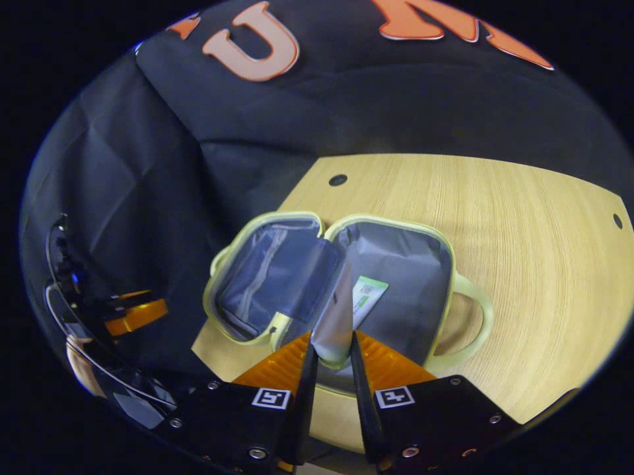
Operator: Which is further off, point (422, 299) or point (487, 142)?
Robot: point (487, 142)
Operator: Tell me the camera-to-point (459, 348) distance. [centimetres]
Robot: 21.6 cm
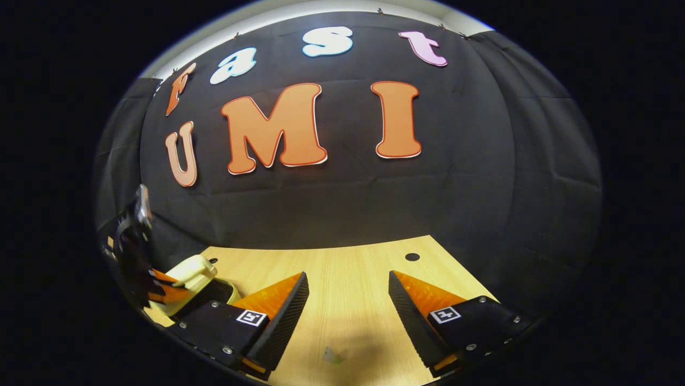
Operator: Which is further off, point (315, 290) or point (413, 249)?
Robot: point (413, 249)
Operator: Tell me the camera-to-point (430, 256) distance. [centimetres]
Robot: 52.3 cm
